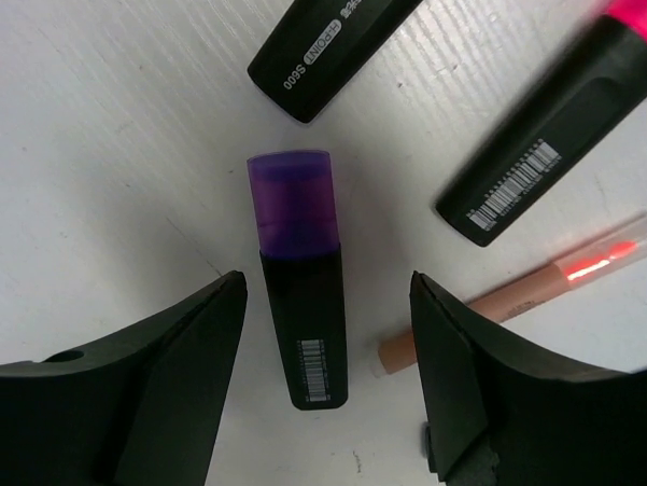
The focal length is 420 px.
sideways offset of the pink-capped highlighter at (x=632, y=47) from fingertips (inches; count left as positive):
-3.3
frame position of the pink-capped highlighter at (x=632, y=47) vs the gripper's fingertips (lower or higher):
higher
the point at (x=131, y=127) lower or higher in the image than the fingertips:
higher
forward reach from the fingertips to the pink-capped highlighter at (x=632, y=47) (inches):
1.2
